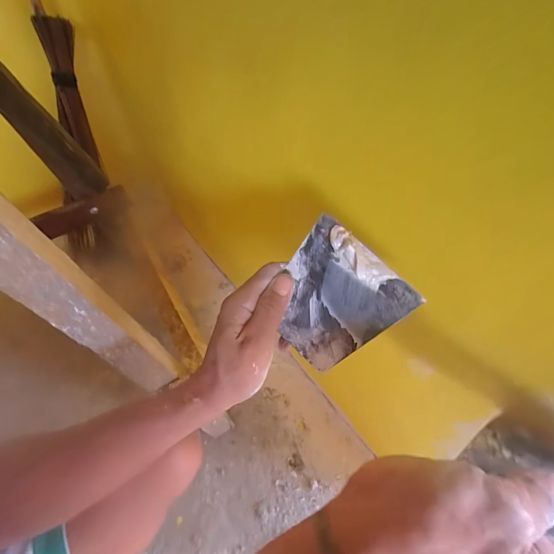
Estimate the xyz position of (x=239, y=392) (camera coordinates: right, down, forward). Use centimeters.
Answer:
(-2.9, 8.9, 24.1)

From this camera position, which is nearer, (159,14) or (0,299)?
(159,14)

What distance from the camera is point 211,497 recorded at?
0.55 meters

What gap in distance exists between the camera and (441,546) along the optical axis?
0.14 m

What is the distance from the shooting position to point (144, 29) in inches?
21.79

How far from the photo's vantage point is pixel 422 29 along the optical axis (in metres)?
0.23

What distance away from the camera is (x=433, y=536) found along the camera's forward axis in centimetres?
13.6

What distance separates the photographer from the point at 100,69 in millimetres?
777

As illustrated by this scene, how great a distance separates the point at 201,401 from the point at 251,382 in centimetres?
4.2

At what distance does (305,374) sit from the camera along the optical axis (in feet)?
2.29

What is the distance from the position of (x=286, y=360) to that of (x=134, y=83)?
0.73m

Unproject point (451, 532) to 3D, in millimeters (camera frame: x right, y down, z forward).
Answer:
(76, 111, 136)

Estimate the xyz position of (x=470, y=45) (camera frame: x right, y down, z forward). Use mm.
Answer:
(159, -190, 257)

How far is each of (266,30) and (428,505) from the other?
38.3 cm

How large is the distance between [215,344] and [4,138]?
0.62 metres

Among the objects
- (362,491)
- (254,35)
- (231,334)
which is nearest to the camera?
(362,491)

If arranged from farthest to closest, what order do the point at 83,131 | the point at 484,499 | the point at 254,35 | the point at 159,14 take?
1. the point at 83,131
2. the point at 159,14
3. the point at 254,35
4. the point at 484,499

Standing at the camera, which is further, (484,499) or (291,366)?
(291,366)

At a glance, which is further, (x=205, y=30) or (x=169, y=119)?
(x=169, y=119)

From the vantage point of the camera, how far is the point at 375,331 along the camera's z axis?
9.43 inches

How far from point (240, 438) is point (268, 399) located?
0.309ft

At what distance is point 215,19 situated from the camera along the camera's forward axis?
1.139ft

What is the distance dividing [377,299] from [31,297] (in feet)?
0.94
